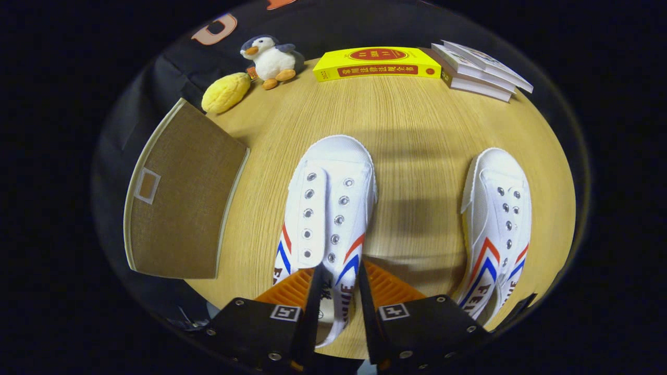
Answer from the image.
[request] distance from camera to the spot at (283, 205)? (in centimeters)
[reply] 21.0
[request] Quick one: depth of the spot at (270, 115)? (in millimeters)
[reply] 302
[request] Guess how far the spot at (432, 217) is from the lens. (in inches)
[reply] 6.0
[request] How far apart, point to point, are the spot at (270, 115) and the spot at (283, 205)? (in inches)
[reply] 9.4
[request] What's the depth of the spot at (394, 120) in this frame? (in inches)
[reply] 8.5
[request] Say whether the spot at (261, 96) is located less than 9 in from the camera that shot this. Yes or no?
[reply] no
